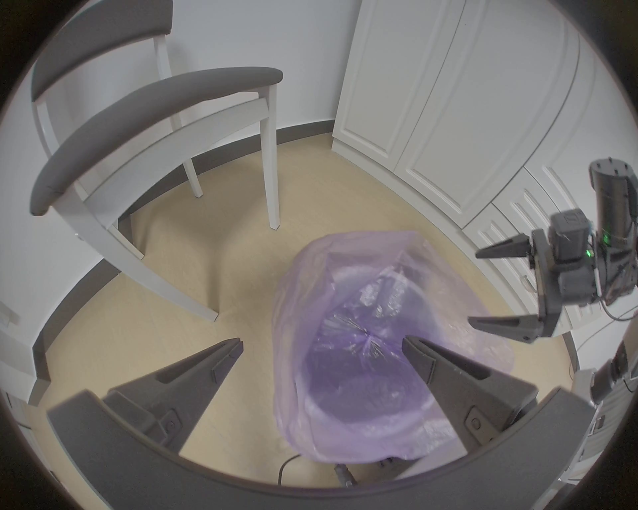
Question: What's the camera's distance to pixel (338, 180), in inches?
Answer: About 29.5 in.

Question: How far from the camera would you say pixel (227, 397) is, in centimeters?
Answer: About 29.9 cm.

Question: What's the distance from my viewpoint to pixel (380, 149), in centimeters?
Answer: About 68.4 cm.

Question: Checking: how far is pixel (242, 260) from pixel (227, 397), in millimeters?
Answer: About 367 mm.

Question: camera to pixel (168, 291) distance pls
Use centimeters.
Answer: About 21.5 cm.

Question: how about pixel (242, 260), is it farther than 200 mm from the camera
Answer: Yes.

